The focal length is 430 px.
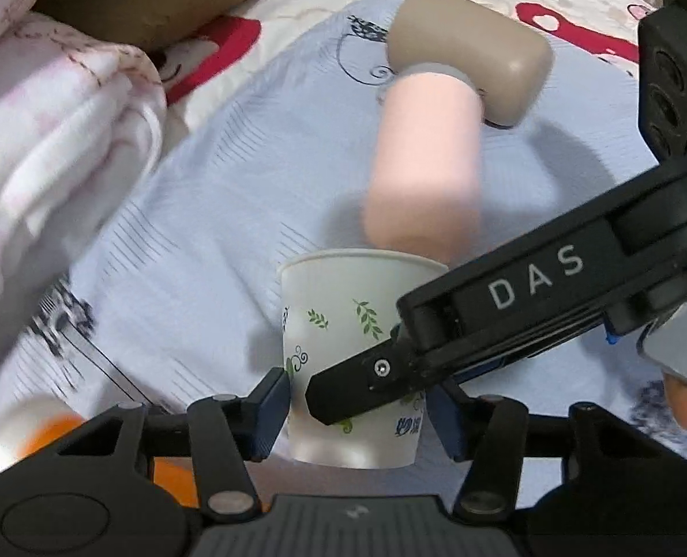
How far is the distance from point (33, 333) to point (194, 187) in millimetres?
135

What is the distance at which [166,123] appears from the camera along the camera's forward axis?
28.9cm

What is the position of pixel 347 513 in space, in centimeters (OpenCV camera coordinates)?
(0.0, 3.6, 5.9)

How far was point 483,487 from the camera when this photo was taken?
0.064 metres

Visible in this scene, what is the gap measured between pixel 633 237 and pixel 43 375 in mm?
268

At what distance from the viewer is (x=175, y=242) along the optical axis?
0.238 m

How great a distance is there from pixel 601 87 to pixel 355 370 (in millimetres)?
372

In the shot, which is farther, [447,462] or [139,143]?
[139,143]

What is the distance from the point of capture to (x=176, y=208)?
0.246 metres

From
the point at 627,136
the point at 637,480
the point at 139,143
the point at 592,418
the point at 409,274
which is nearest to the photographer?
the point at 637,480

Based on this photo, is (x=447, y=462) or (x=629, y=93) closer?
(x=447, y=462)

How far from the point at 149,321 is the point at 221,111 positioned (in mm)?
150

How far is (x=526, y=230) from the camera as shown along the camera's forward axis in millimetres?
249

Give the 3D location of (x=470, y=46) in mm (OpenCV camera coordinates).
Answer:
(81, -151, 241)

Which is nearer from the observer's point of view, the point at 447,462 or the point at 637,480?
the point at 637,480

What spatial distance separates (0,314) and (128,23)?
0.809 ft

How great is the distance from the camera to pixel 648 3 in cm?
59.4

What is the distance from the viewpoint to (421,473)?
0.613 ft

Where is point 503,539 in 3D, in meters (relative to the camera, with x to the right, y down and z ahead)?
(0.023, 0.038, 0.051)

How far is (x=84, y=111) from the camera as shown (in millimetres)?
188

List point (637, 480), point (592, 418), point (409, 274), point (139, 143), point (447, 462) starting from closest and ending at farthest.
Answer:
point (637, 480) → point (592, 418) → point (409, 274) → point (447, 462) → point (139, 143)

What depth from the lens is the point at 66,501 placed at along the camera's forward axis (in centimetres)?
5.3

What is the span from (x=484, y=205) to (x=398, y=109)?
3.34 inches
